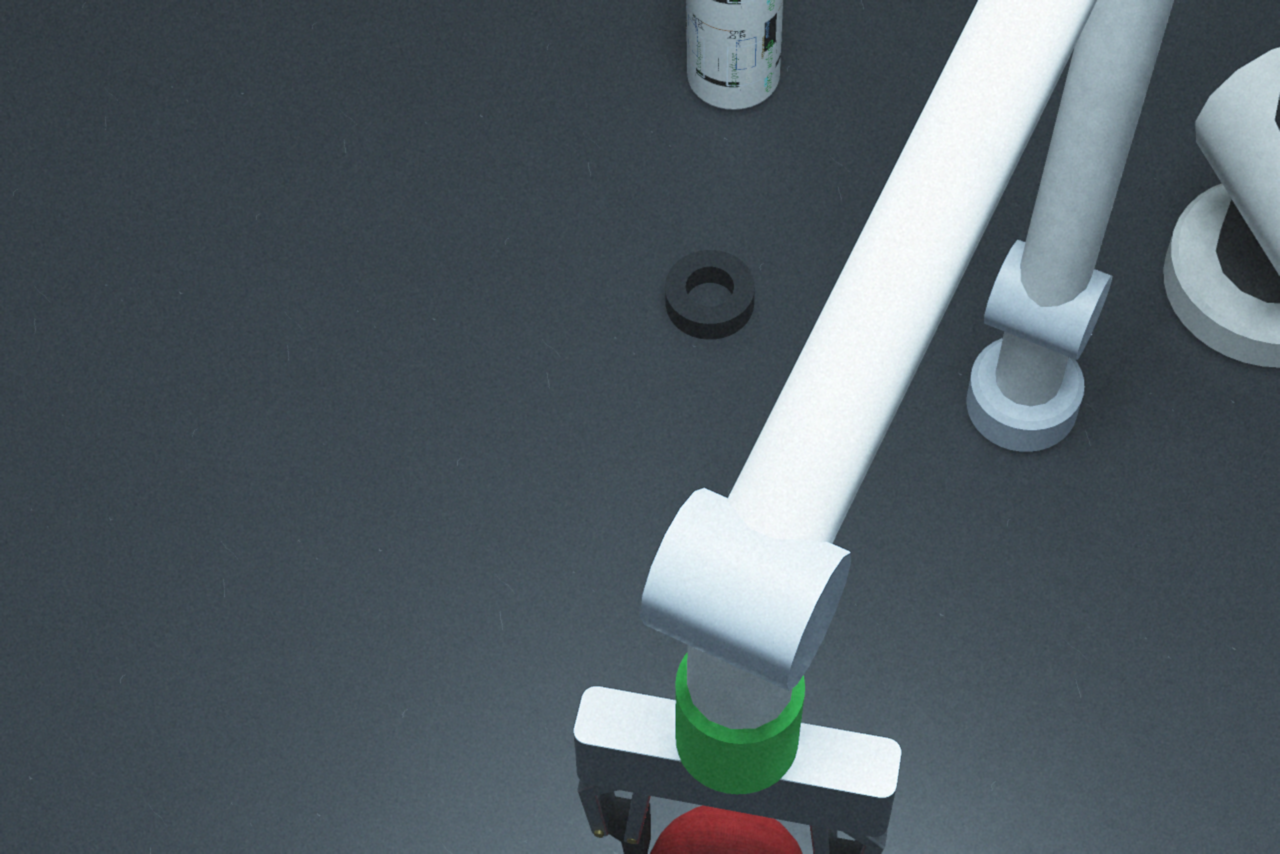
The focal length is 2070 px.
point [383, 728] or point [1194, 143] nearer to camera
point [383, 728]

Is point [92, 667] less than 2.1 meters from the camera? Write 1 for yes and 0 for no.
1

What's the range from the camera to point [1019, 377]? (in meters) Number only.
1.27

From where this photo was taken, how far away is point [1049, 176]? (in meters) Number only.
1.13

